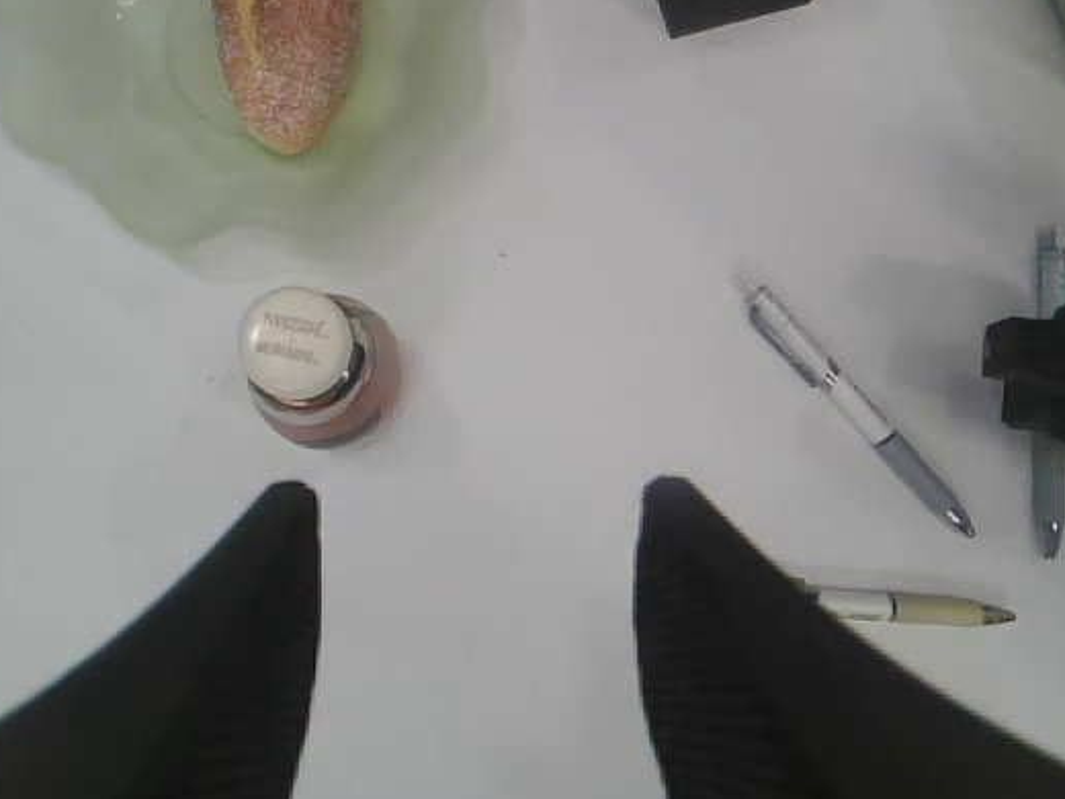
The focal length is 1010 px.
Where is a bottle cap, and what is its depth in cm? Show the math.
Location: (293, 339)
Opposite edges: (244, 370), (346, 319)
Size in the image = sqrt((346 - 244)^2 + (370 - 319)^2) = 114 px
True size ≈ 3.2 cm
Depth = focal length * true size / size in the image = 1010 * 3.2 / 114 = 28.4 cm
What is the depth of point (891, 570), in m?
0.444
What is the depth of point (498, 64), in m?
0.480
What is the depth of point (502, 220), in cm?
46.7
